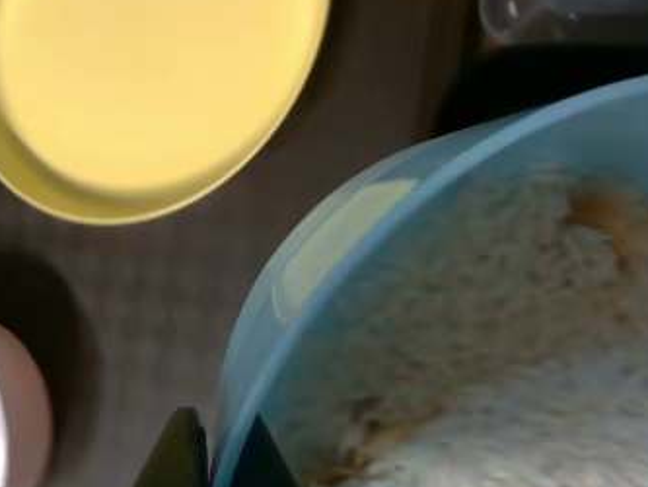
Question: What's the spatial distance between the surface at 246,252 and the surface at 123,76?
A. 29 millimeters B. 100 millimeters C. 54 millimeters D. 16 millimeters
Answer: B

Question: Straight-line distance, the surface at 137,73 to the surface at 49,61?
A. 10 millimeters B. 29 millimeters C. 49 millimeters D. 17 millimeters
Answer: C

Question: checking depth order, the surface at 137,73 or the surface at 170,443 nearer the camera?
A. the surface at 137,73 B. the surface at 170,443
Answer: B

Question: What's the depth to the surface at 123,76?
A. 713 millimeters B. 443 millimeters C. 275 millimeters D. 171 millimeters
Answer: C

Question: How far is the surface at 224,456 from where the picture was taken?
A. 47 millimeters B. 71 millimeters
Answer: B

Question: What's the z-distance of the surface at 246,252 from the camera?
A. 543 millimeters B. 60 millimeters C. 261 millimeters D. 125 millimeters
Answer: C

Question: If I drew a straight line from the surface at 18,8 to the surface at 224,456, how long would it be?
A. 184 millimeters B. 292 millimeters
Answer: B

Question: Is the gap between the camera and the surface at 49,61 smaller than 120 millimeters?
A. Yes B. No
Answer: B

